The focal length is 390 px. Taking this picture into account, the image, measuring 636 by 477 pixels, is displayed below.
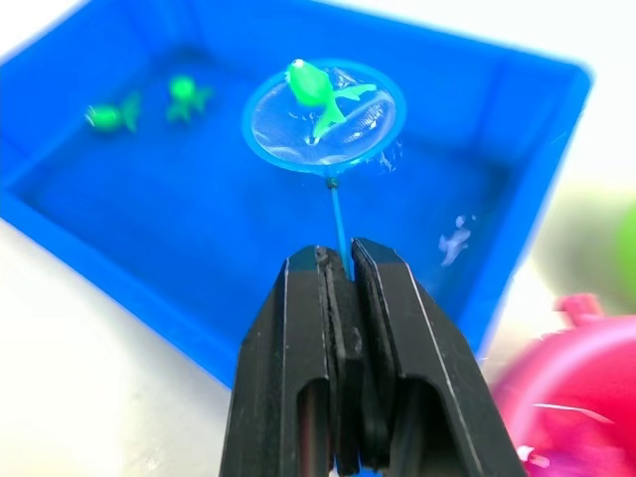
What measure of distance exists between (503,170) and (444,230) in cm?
4.8

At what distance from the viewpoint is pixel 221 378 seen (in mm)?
137

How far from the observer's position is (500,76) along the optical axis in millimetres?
194

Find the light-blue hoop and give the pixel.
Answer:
(398, 110)

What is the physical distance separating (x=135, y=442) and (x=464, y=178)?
234mm

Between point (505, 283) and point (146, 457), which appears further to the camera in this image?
point (146, 457)

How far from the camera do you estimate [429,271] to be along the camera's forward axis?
0.209m

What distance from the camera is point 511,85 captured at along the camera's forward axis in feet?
0.636

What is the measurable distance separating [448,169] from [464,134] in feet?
0.078

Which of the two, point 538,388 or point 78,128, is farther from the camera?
point 78,128

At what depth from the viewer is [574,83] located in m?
0.179

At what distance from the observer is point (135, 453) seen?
0.198 metres

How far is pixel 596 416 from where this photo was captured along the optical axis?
15.4 centimetres

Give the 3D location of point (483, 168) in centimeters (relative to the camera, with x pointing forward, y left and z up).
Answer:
(22.8, -9.7, 3.9)

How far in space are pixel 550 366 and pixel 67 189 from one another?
0.989 ft

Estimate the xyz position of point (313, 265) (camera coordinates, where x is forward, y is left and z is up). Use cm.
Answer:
(7.4, 0.1, -0.6)

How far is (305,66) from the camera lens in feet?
0.594

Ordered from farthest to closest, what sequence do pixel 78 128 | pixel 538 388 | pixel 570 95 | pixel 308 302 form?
pixel 78 128 > pixel 570 95 > pixel 538 388 > pixel 308 302
